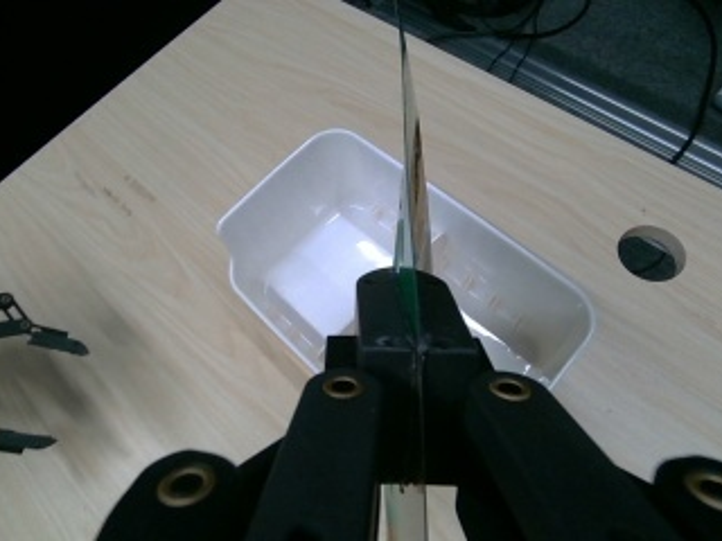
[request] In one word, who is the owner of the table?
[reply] Unknown
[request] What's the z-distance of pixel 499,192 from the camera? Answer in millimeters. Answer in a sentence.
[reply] From where the picture was taken, pixel 499,192 is about 435 mm away.
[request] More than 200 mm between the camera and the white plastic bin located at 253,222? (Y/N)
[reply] Y
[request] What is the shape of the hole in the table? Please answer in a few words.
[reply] Round, like a circle
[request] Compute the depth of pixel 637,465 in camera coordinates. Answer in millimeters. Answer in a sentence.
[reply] In this image, the depth of pixel 637,465 is roughly 335 mm.
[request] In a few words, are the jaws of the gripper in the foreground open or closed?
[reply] Closed on a thin object
